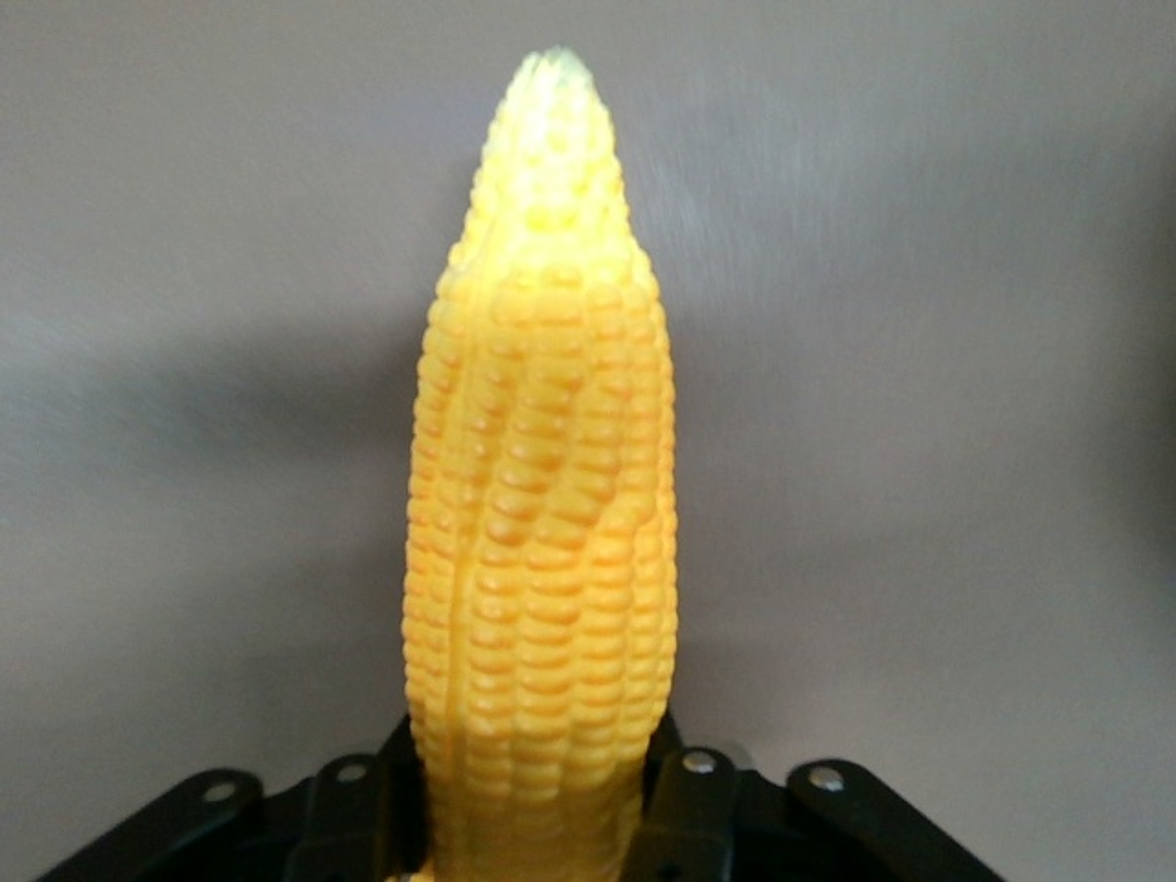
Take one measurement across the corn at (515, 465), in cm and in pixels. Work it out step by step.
True span ≈ 4.3 cm
Opposite edges: (412, 465), (671, 465)
Apparent span = 671 − 412 = 259 px
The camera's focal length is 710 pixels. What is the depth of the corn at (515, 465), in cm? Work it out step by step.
Depth = focal length × true span / apparent span = 710 × 4.3 / 259 = 11.8 cm
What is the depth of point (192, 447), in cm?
15.2
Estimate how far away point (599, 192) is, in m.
0.112
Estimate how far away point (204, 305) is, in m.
0.146
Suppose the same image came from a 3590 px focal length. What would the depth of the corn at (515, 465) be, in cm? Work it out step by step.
Depth = focal length × true span / apparent span = 3590 × 4.3 / 259 = 59.6 cm
